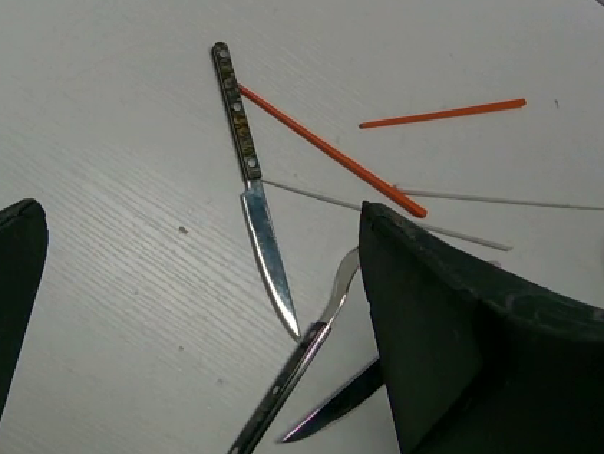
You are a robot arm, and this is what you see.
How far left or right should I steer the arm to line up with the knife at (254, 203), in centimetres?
3.0 centimetres right
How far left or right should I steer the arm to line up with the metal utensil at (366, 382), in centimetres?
10.9 centimetres right
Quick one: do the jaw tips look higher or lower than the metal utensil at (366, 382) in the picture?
higher
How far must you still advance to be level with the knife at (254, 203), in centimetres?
around 15.5 centimetres
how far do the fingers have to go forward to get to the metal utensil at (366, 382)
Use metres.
around 0.044 metres
